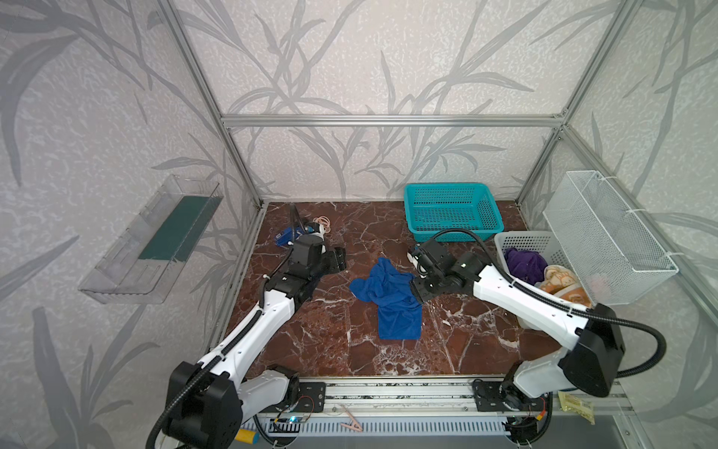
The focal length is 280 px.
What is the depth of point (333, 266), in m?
0.747
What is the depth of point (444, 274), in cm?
60.1
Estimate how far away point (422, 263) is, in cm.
64.6
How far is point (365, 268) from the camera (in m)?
1.031
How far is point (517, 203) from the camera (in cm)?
126.9
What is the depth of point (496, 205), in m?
1.094
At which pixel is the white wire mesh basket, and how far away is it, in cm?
(611, 263), 78.5 cm
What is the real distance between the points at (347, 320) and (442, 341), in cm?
30.9
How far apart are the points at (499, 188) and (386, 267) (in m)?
0.661
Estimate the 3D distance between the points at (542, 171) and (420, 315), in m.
0.776
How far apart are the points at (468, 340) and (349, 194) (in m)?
0.771
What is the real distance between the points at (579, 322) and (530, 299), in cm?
7.3
